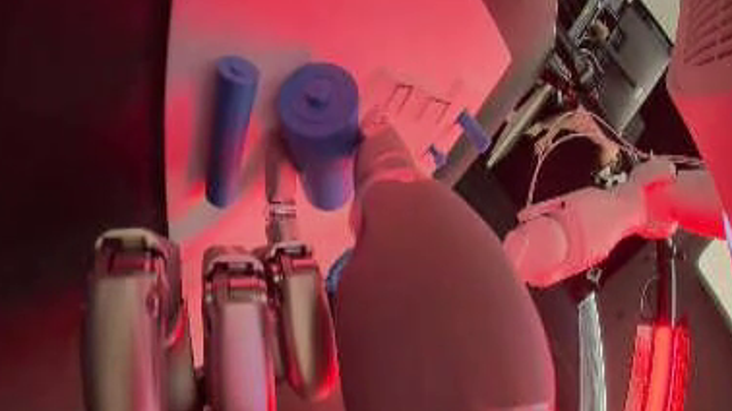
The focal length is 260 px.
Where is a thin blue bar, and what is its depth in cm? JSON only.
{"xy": [233, 126], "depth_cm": 8.0}
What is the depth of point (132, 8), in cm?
5.0
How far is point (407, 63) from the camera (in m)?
0.148
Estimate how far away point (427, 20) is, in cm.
13.0
